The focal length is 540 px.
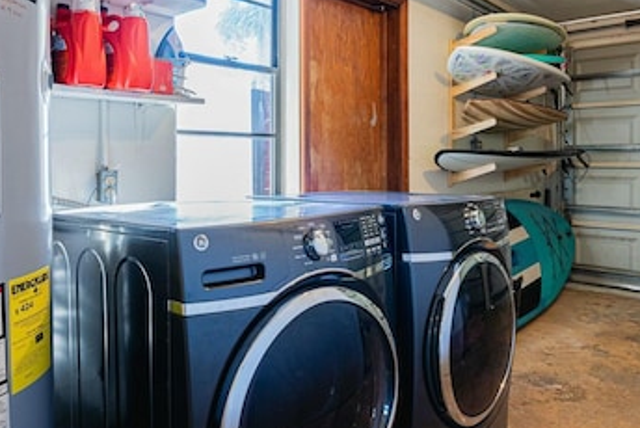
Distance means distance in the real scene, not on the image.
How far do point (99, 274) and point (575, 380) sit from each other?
8.73ft

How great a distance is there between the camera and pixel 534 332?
150 inches

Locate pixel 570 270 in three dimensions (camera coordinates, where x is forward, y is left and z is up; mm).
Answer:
(5059, -2260, -494)

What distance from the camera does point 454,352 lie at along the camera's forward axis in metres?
1.64

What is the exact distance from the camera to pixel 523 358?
330cm

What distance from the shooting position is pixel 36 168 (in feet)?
3.25

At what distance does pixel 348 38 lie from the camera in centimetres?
311

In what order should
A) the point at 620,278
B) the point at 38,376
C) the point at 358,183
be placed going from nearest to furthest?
the point at 38,376 < the point at 358,183 < the point at 620,278

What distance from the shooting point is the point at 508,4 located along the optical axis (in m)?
4.40

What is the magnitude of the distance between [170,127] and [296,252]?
107cm

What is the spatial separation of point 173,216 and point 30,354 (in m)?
0.41

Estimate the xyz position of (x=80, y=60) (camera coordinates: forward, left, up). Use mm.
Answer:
(1554, 711, 458)

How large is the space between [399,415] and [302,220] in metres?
0.70

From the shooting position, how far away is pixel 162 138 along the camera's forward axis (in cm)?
201

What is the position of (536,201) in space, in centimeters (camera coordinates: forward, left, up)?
(507, -199, 13)

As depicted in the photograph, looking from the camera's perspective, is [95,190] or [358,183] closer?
[95,190]

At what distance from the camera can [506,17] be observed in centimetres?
356

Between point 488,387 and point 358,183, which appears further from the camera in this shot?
point 358,183

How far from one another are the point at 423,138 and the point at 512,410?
170cm

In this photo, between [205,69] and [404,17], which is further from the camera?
[404,17]

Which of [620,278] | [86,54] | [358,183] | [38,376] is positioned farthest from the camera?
[620,278]

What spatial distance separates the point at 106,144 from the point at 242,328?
1062 millimetres

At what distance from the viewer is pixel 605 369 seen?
10.3ft
